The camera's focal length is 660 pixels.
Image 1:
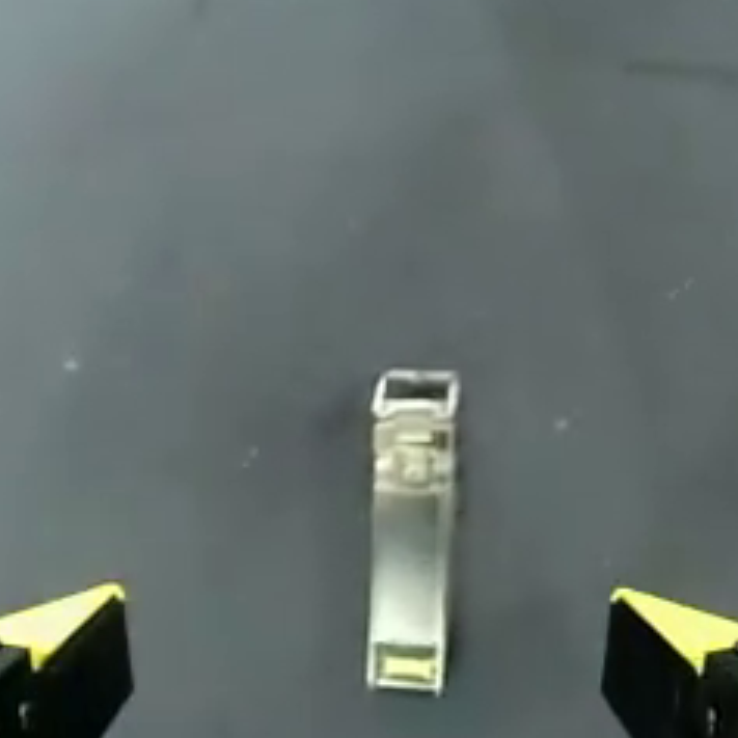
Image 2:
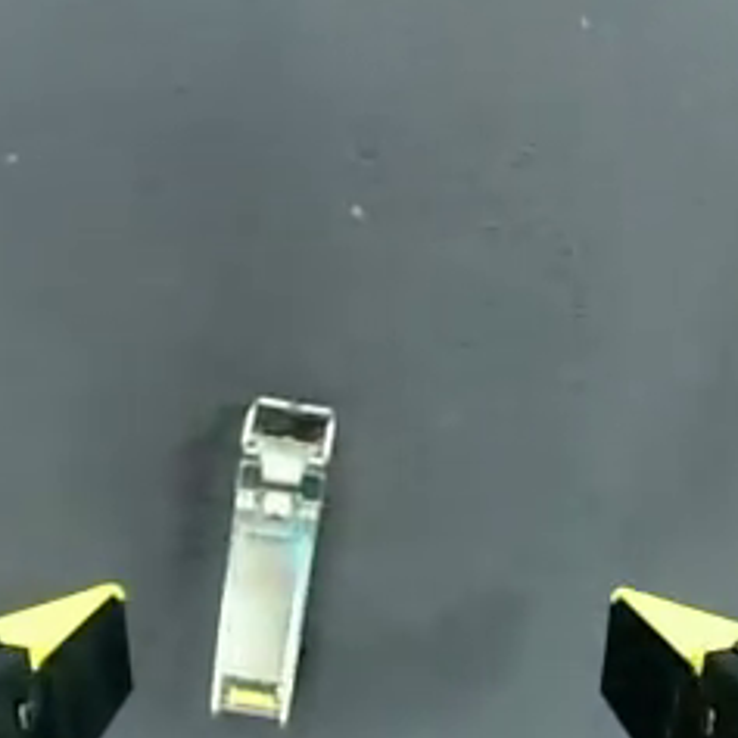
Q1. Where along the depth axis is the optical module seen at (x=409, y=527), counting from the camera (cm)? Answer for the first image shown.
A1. about 11.9cm

